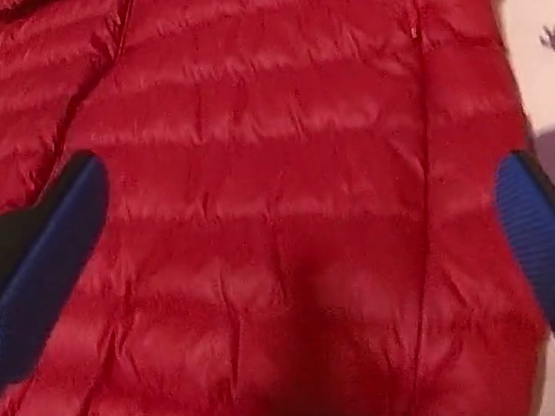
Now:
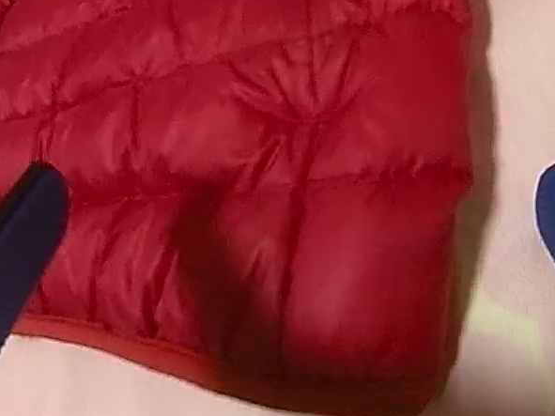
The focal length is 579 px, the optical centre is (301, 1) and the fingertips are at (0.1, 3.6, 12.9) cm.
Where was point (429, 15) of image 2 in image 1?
[517, 324]
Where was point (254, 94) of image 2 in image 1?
[366, 361]
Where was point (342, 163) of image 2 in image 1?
out of view
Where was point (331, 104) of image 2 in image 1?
[431, 383]
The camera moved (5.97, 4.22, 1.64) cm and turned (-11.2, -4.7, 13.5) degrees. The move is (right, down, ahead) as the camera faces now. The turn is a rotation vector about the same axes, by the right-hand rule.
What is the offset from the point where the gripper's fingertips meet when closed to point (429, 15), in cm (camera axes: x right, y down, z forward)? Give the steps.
Match in image 1: (517, 324)
Lens distortion: too large to triangulate
Depth ≈ 12.7 cm
Right of the camera = (x − centre x) × depth / focal length = (429 − 301) × 12.7 / 579 = 2.8 cm
Down from the camera = (y − centre y) × depth / focal length = (15 − 1) × 12.7 / 579 = 0.3 cm
From the fingertips = (right, down, depth) − fingertips = (2.8, 0.3, 12.7) − (0.1, 3.6, 12.9) = (2.7, -3.3, -0.2) cm
Between the fingers? no
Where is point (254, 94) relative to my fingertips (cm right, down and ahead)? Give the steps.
Match in image 1: (366, 361)
Lens distortion: too large to triangulate
Depth ≈ 13.4 cm
Right of the camera = (x − centre x) × depth / focal length = (254 − 301) × 13.4 / 579 = -1.1 cm
Down from the camera = (y − centre y) × depth / focal length = (94 − 1) × 13.4 / 579 = 2.2 cm
From the fingertips = (right, down, depth) − fingertips = (-1.1, 2.2, 13.4) − (0.1, 3.6, 12.9) = (-1.2, -1.4, 0.5) cm
Between the fingers? maybe
